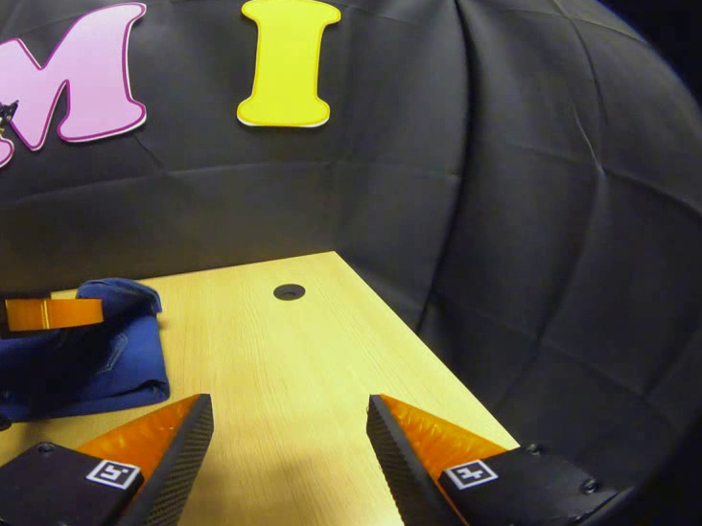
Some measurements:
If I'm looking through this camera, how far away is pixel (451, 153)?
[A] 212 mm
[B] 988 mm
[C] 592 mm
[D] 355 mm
[C]
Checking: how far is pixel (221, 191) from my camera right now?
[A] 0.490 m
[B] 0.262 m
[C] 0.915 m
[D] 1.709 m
[A]
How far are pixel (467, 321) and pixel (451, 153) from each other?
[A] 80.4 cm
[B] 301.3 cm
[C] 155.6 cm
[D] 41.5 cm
[D]
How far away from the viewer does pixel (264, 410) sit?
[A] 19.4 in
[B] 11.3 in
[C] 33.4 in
[B]
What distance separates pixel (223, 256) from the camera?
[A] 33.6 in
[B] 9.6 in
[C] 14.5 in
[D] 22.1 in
[D]
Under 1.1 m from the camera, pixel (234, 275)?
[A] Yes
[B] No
[A]
